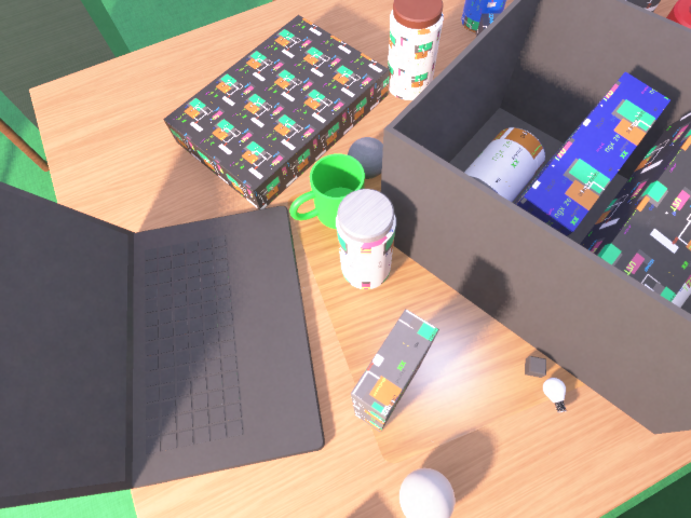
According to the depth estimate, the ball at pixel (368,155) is 62.8 centimeters from the camera.
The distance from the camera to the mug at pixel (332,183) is 65.7 centimeters.
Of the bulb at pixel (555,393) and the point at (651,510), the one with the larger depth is the point at (651,510).
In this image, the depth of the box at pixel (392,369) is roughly 39.0 centimeters.
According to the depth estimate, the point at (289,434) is 52.4 centimeters from the camera.
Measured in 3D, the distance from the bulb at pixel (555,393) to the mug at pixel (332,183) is 39.1 centimeters.
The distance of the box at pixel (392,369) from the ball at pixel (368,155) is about 33.5 centimeters.
